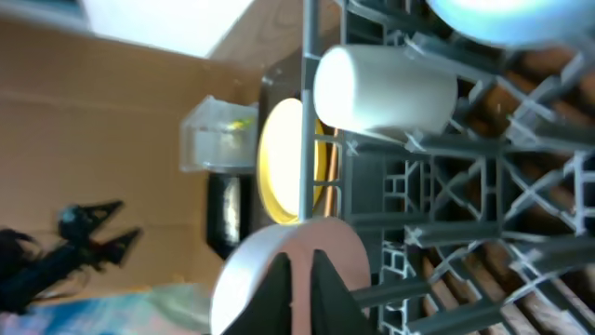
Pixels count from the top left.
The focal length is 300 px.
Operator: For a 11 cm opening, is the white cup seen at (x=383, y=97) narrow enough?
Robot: yes
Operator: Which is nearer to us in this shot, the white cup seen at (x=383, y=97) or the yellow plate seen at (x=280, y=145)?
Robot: white cup
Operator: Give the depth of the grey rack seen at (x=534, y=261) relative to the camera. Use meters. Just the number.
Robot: 0.11
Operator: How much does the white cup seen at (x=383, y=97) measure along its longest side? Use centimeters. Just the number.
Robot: 11
